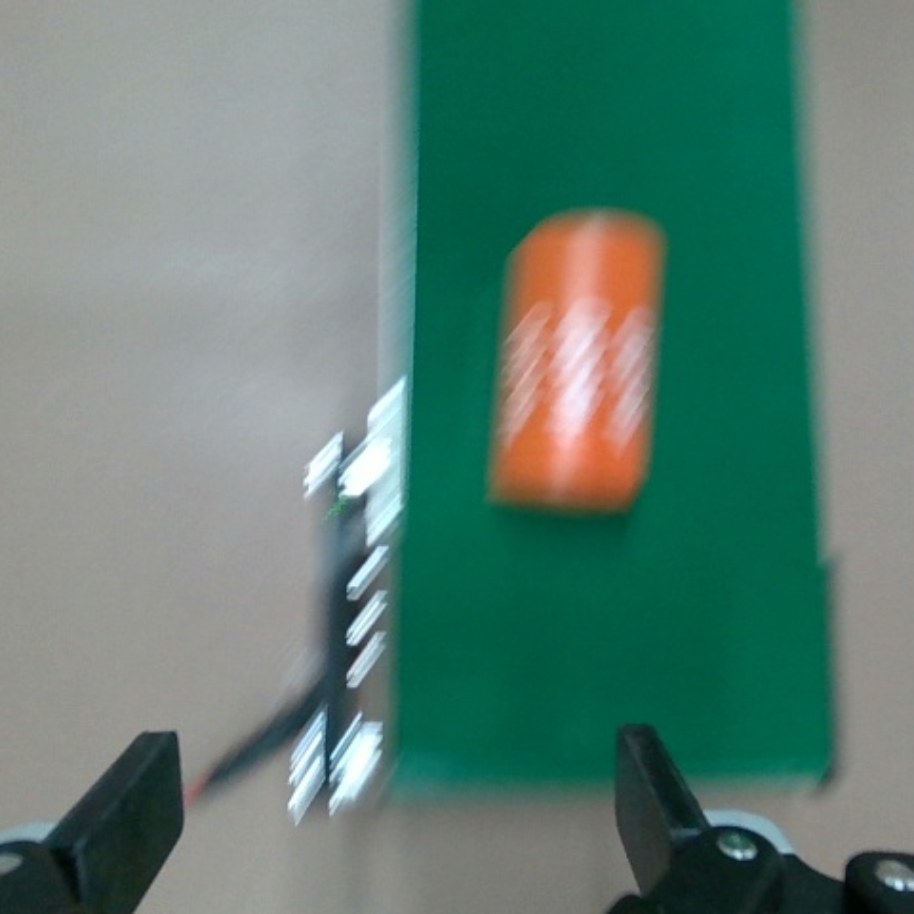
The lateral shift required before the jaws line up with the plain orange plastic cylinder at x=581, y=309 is 52 millimeters to the right.
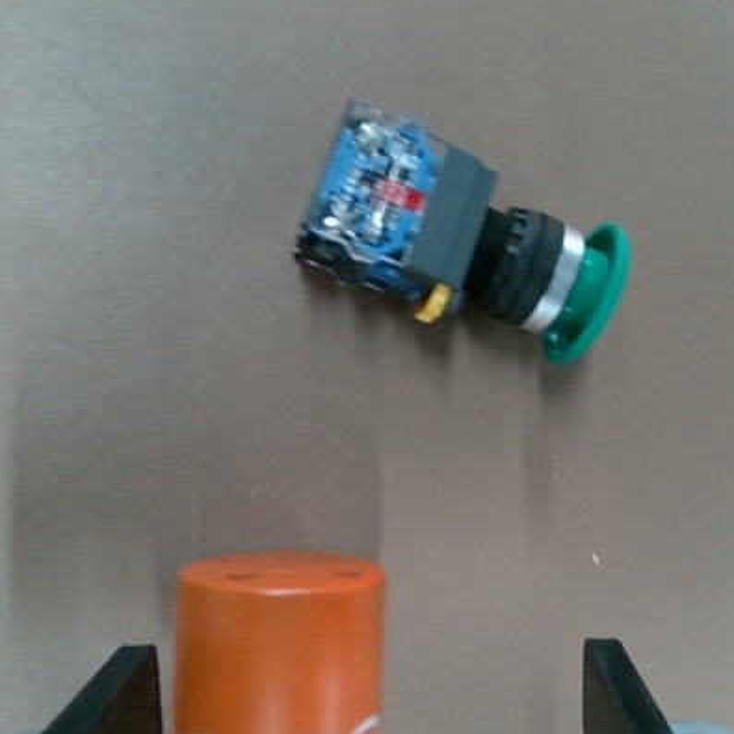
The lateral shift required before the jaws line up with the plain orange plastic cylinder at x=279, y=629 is 15 millimeters to the left.
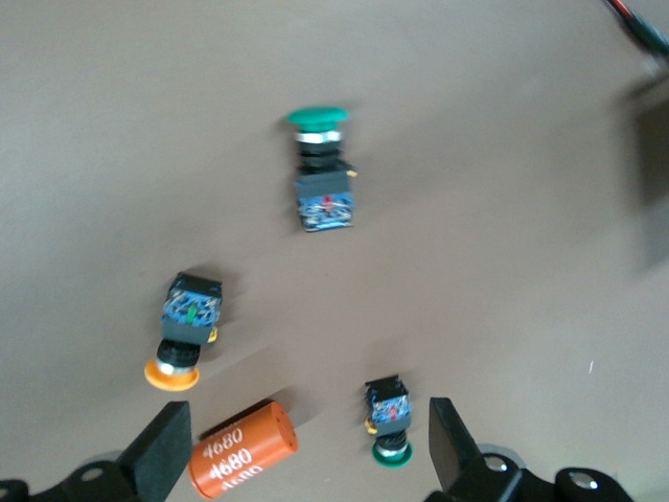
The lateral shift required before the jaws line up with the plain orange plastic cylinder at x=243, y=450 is 66 millimeters to the left.
